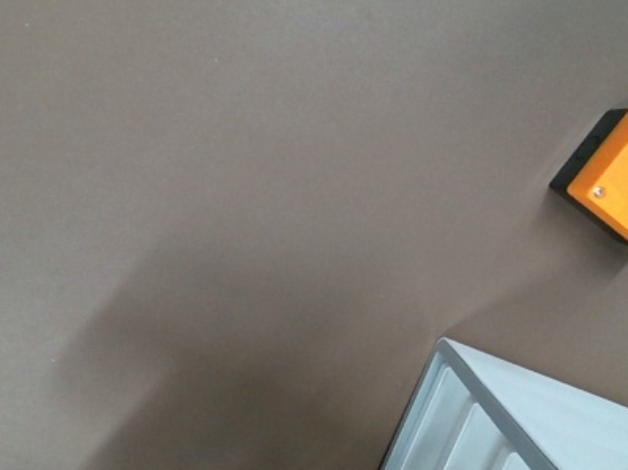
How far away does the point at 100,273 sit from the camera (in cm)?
45.6

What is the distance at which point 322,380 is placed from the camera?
0.47 metres

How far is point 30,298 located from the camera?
1.500 ft

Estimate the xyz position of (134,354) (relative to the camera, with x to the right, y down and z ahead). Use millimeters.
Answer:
(-138, 92, 467)

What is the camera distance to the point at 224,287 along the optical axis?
46.0cm

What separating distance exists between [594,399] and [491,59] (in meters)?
0.27

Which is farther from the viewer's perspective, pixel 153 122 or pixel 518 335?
pixel 518 335

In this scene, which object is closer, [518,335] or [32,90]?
[32,90]

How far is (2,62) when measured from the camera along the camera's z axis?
1.402 feet

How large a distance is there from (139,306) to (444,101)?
27.1cm

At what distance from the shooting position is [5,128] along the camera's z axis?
1.428ft

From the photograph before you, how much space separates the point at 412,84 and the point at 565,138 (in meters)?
0.12

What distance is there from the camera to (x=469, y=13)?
0.43 m

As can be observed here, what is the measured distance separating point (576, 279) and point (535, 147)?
108mm

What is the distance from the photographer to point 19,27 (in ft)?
1.39

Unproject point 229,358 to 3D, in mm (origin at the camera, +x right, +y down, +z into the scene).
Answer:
(-65, 96, 470)

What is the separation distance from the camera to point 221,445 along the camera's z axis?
48.3 centimetres

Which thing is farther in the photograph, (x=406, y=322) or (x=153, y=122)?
(x=406, y=322)

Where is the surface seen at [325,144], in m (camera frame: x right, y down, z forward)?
(0.009, -0.065, 0.444)

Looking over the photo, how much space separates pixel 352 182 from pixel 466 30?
132 mm

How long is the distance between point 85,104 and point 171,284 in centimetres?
14.1
